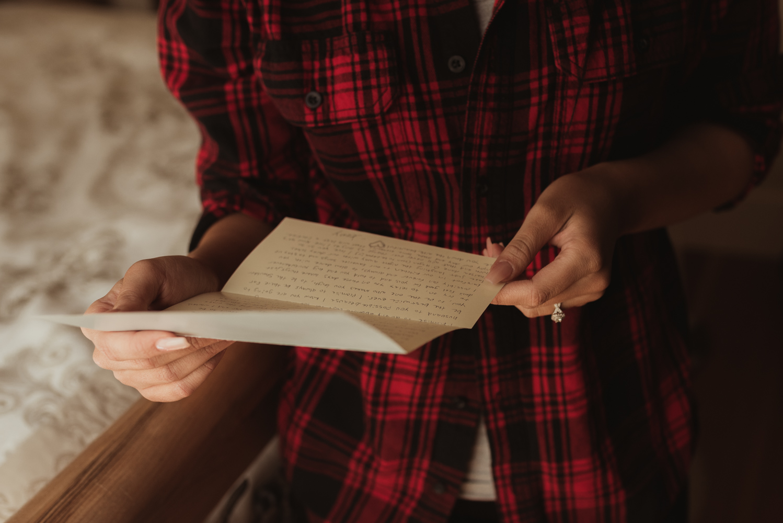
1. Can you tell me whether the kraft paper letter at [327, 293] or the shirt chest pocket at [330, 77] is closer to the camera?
I'd say the kraft paper letter.
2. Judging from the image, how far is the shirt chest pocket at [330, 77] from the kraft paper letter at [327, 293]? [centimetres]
Best guess: 17.9 centimetres.
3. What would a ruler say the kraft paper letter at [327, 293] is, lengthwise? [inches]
11.8 inches end to end.
